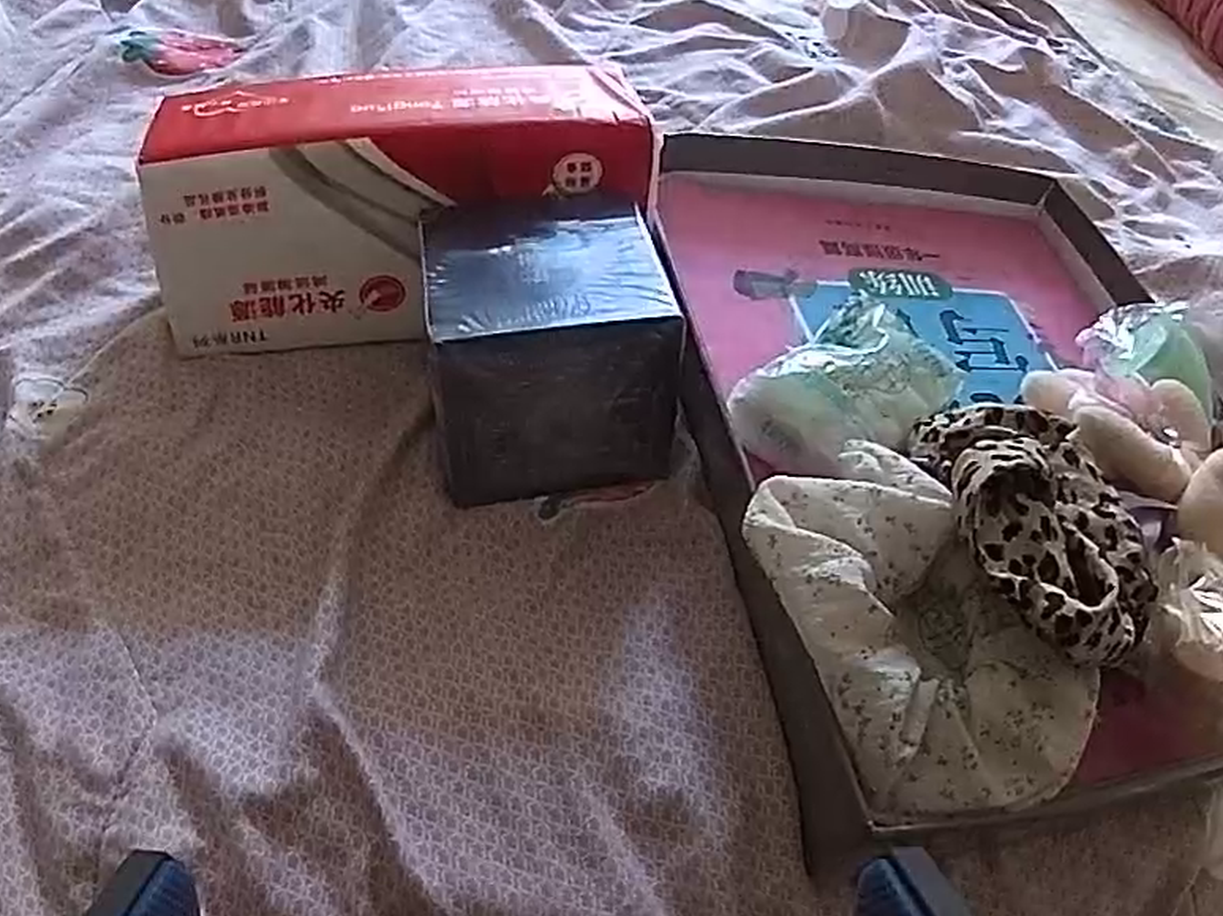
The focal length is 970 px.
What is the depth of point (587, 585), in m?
0.296
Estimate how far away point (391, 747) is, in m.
0.252
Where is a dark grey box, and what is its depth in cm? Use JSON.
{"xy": [556, 324], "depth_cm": 26.7}
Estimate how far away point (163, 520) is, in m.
0.294
